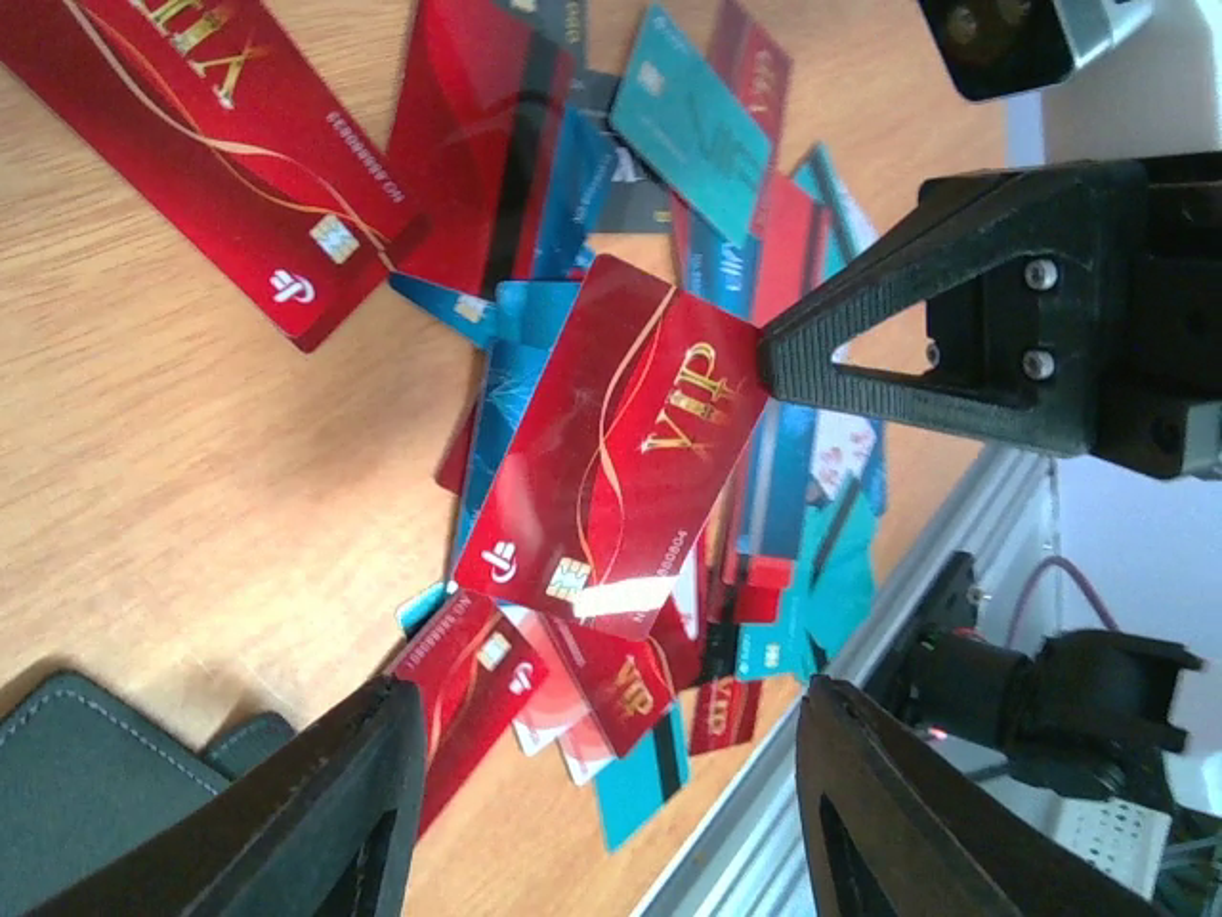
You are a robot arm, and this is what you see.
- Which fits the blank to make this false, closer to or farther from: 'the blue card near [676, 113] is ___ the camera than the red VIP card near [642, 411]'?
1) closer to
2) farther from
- 1
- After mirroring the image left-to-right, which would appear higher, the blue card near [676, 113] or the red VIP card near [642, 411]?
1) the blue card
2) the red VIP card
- 1
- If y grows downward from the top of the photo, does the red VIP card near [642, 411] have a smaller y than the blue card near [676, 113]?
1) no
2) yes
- 1
